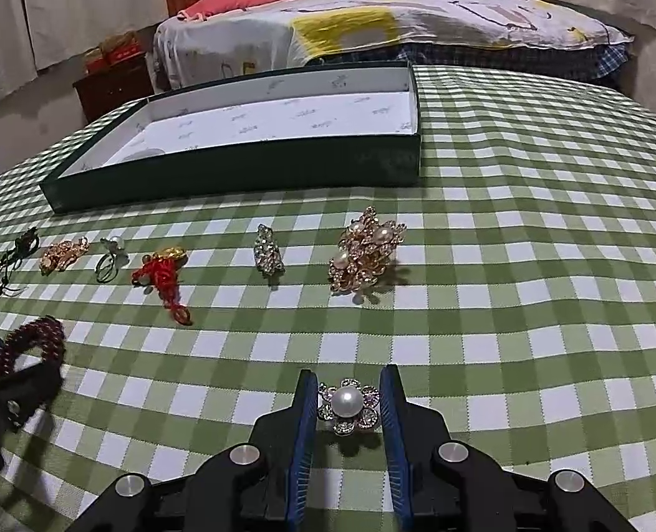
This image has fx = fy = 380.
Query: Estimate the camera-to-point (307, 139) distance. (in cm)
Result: roughly 21.9 centimeters
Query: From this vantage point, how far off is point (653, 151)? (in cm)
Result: roughly 25.6 centimeters
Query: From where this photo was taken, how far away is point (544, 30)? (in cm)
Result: roughly 84.6 centimeters
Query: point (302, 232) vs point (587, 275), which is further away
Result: point (302, 232)
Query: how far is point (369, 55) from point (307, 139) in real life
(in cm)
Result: roughly 55.0 centimeters
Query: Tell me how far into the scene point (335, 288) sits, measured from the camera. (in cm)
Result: roughly 17.4 centimeters
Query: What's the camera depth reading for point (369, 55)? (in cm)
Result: roughly 65.0 centimeters
